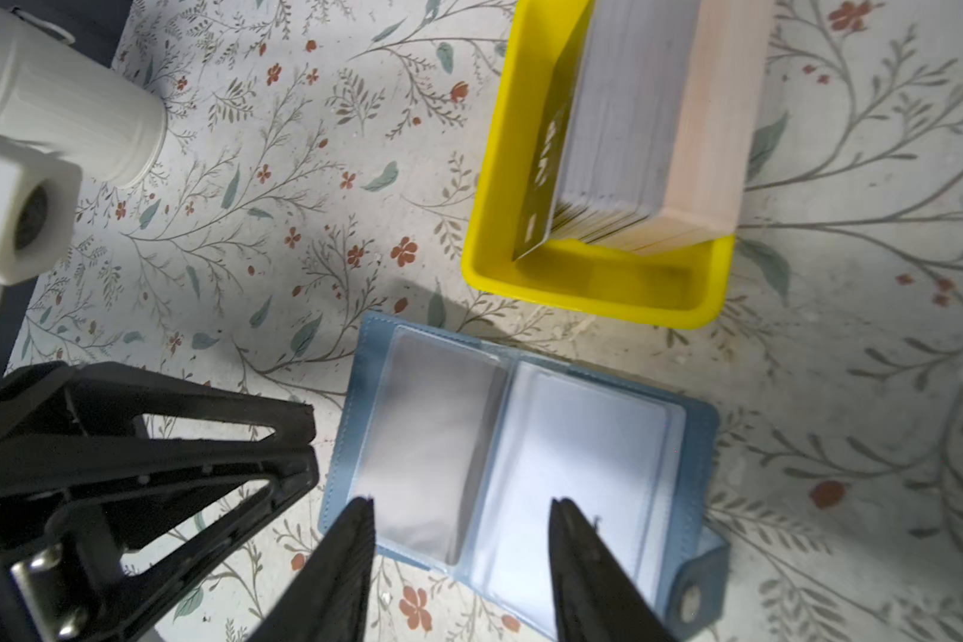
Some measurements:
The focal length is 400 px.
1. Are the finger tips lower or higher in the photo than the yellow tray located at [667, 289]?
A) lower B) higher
A
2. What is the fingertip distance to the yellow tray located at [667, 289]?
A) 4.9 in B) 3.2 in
A
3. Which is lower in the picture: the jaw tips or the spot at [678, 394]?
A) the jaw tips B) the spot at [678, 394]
A
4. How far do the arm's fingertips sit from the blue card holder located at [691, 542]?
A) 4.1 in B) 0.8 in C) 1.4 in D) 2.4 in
A
